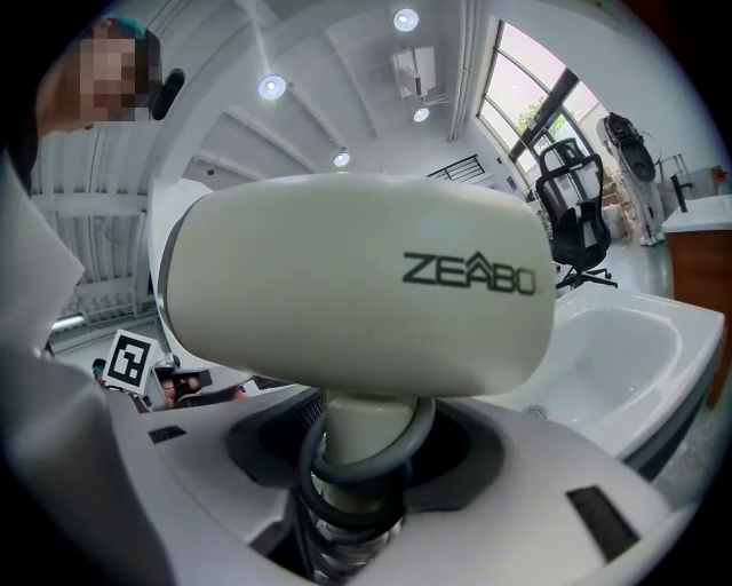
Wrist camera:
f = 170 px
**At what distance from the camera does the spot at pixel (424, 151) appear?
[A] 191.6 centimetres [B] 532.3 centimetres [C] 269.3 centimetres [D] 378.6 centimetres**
B

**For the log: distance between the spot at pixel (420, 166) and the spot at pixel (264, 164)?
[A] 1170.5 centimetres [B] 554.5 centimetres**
B

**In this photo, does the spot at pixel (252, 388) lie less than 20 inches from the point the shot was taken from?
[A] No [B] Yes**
A

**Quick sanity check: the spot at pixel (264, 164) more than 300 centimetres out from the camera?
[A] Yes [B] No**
A

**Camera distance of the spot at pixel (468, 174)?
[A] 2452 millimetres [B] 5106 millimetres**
B

